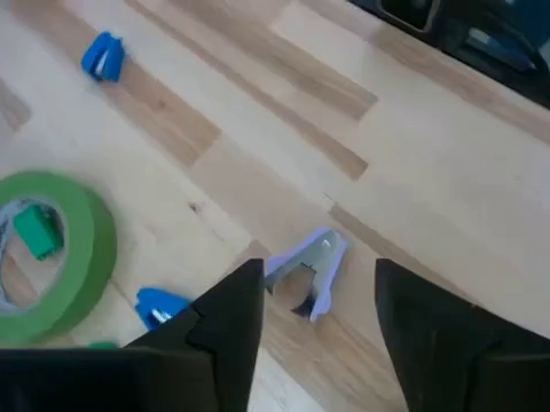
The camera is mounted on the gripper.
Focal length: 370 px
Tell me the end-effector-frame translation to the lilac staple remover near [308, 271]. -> right 3 mm, down 61 mm, forward 110 mm
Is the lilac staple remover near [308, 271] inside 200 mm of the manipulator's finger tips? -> yes
